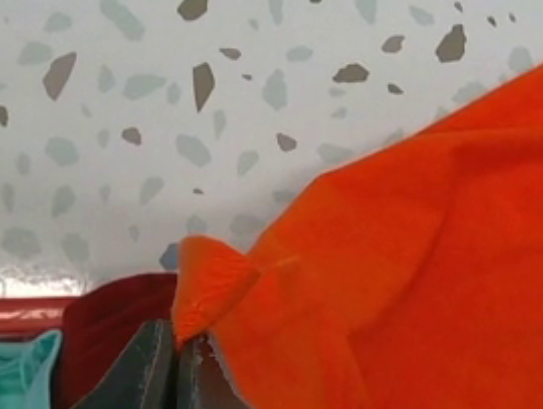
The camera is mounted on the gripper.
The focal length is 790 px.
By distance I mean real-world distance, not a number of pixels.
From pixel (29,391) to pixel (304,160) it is 0.188 metres.
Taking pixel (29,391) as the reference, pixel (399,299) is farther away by 0.099 metres.
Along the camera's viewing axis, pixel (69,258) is 0.377 metres out.
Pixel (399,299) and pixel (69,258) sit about 0.159 metres from each other.
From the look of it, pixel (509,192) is 0.406 metres from the camera.
